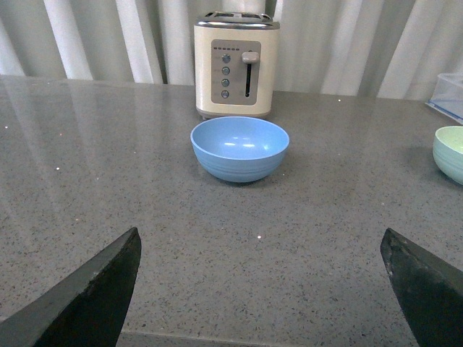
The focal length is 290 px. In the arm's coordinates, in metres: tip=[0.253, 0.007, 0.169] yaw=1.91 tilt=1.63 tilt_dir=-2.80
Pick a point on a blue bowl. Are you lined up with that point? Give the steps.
Blue bowl: pixel (240, 149)
Where the gripper would land if lowered vertically: below the image
Gap right in the image ≈ 0.010 m
Gap up in the image ≈ 0.351 m
Image right, in the arm's axes = (cos(yaw), sin(yaw)) = (cos(1.91), sin(1.91)) = (-0.333, 0.943)
Image up, in the arm's axes = (-sin(yaw), cos(yaw)) = (-0.943, -0.333)
Move = gap right × image right + gap up × image up = 0.010 × (-0.333, 0.943) + 0.351 × (-0.943, -0.333) = (-0.334, -0.107) m
Target = tip + move = (0.253, 0.007) + (-0.334, -0.107) = (-0.081, -0.100) m
Length of the move = √((-0.334)² + (-0.107)²) = 0.351 m
Lined up (within 0.02 m)? 0.351 ≥ 0.02, so no
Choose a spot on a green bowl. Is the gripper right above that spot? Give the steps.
Green bowl: pixel (450, 153)
Where the gripper would land if lowered vertically: below the image
Gap right in the image ≈ 0.293 m
Gap up in the image ≈ 0.280 m
Image right, in the arm's axes = (cos(yaw), sin(yaw)) = (cos(1.91), sin(1.91)) = (-0.333, 0.943)
Image up, in the arm's axes = (-sin(yaw), cos(yaw)) = (-0.943, -0.333)
Move = gap right × image right + gap up × image up = 0.293 × (-0.333, 0.943) + 0.280 × (-0.943, -0.333) = (-0.362, 0.183) m
Target = tip + move = (0.253, 0.007) + (-0.362, 0.183) = (-0.109, 0.190) m
Length of the move = √((-0.362)² + 0.183²) = 0.406 m
Lined up (within 0.02 m)? 0.406 ≥ 0.02, so no
